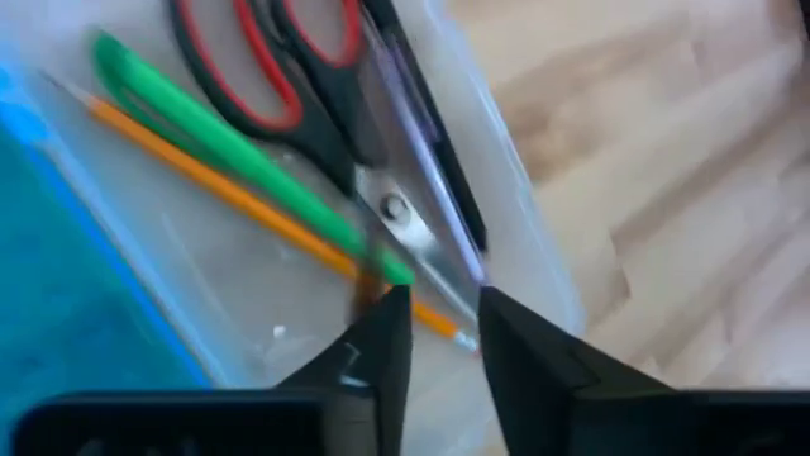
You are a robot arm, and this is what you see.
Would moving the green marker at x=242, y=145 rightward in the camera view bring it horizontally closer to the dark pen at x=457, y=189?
yes
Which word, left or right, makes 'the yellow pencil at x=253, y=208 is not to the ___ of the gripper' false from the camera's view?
left
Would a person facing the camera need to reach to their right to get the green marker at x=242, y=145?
yes
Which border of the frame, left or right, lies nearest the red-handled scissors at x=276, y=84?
left
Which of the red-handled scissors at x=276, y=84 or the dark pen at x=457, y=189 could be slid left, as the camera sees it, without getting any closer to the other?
the red-handled scissors
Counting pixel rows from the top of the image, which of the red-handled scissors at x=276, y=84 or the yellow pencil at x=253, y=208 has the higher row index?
the yellow pencil
